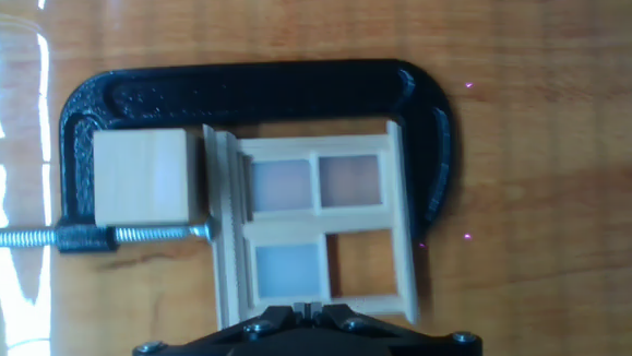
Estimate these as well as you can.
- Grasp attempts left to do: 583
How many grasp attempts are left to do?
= There are 583 grasp attempts left to do.
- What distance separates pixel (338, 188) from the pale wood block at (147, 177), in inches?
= 5.6
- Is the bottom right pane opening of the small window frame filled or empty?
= It looks empty, with the brown wood surface showing through it.
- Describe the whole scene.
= A black C-shaped clamp with a threaded metal screw lies on a shiny brown wood-grain surface. A pale wooden block and a small pale window frame with four openings sit within or over the clamp. Dark gripper parts show at the bottom edge, and bright glare falls on the left side.
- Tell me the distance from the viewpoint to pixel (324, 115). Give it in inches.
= 15.1
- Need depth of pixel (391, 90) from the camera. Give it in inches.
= 15.1
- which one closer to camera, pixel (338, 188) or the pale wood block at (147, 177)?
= pale wood block at (147, 177)
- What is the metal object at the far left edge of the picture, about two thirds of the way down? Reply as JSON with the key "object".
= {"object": "threaded screw of a clamp"}
